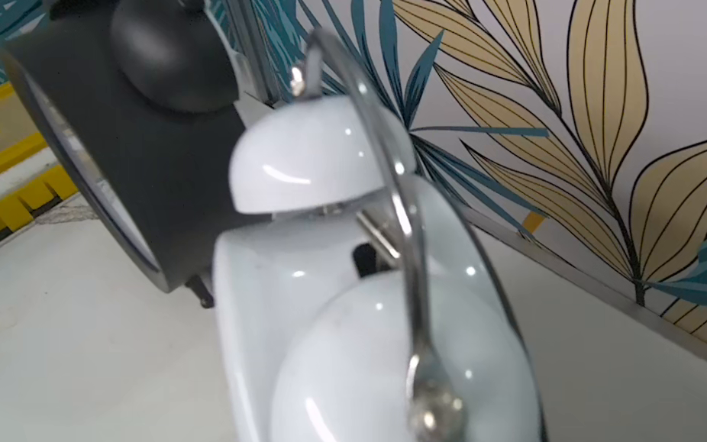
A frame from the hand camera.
Relative to the camera, the spot at pixel (x=411, y=180) sits at a depth of 0.08 m.
Relative to the camera, the spot at pixel (x=73, y=333) sits at a depth of 0.20 m.
Relative to the camera, the spot at pixel (x=518, y=111) sits at a depth of 0.54 m.
Relative to the camera, the spot at pixel (x=234, y=1) sits at a depth of 0.81 m.
Relative to the camera, the spot at pixel (x=17, y=433) sits at a depth of 0.18 m.
Relative to the camera, the spot at pixel (x=173, y=203) sits at a depth of 0.16 m.
Between the spot at pixel (x=411, y=180) and the spot at pixel (x=17, y=433), the distance is 0.17 m.
The direct distance between the spot at pixel (x=73, y=333) and the spot at pixel (x=566, y=198) works out to 0.49 m.
